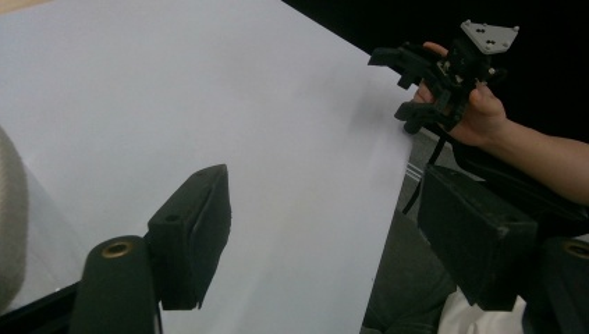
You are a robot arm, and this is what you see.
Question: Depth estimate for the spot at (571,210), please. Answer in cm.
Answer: roughly 49.2 centimeters

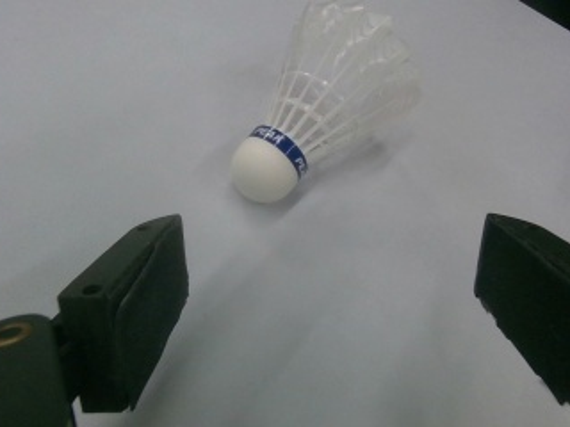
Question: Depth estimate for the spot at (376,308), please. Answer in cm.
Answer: roughly 14.1 centimeters

